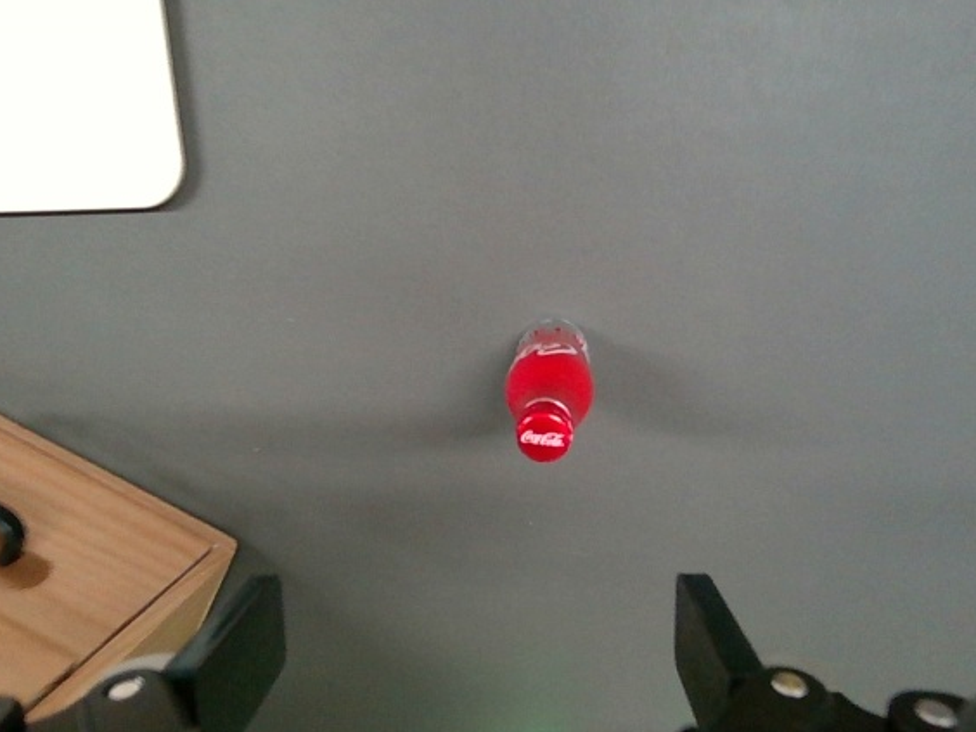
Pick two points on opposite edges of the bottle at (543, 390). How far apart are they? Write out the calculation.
Physical size ~ 5.0 cm
Edges: (506, 390), (592, 390)
Size in pixels = 592 - 506 = 86 px
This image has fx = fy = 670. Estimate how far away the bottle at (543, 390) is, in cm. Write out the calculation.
Distance from the camera = focal length * physical size / size in pixels = 670 * 5.0 / 86 = 39.0 cm
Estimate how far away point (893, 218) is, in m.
0.47
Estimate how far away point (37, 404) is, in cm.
53.8
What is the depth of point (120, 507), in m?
0.51
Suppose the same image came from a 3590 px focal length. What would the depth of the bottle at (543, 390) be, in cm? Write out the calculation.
Distance from the camera = focal length * physical size / size in pixels = 3590 * 5.0 / 86 = 208.7 cm
